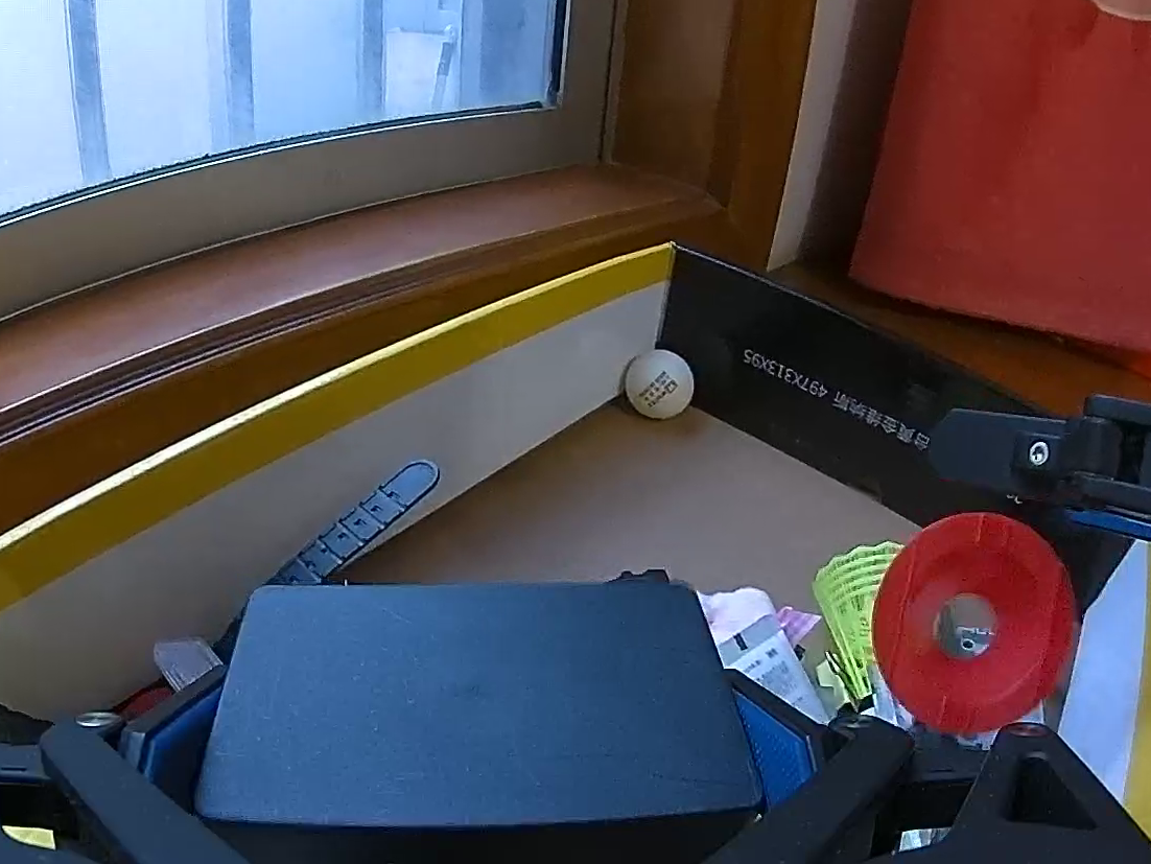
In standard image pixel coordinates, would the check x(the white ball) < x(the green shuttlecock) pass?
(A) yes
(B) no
(A) yes
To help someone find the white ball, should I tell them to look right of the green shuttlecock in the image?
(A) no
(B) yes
(A) no
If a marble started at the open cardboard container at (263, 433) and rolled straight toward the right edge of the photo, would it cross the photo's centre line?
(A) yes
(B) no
(A) yes
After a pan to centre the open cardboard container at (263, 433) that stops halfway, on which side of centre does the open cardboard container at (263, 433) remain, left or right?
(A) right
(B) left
(B) left
